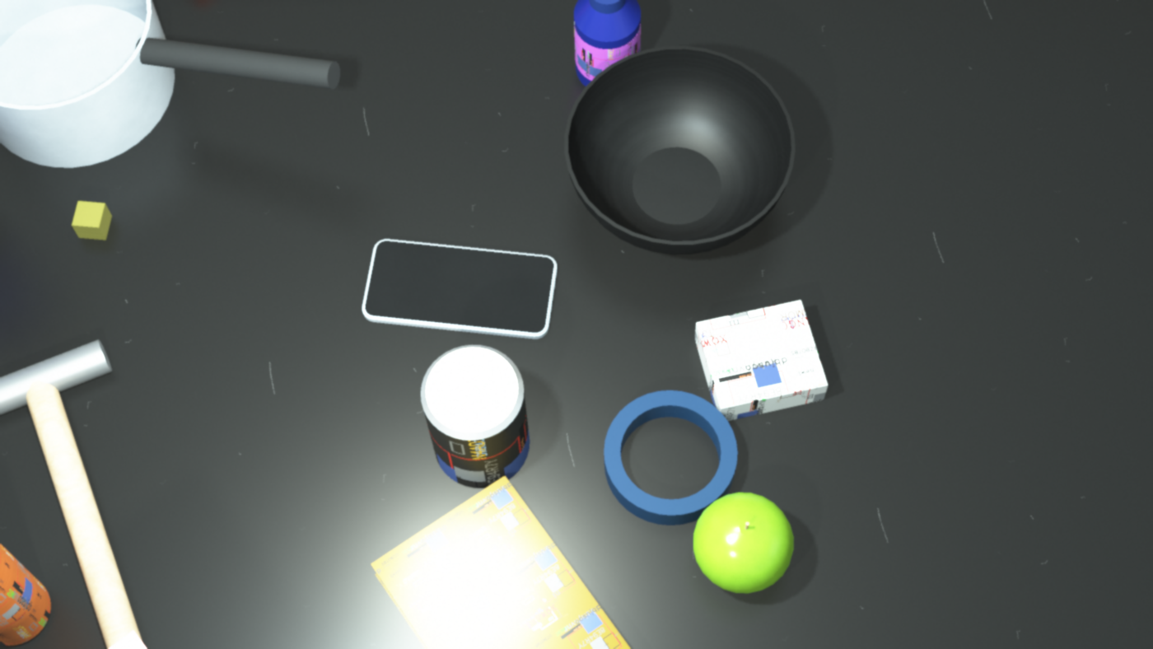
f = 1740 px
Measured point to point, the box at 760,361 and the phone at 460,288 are 0.25 meters apart.
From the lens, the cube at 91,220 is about 1.41 meters away.
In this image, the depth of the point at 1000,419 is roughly 1.35 meters.
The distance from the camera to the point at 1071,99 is 1.47 meters.
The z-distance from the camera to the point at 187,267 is 1.42 meters.
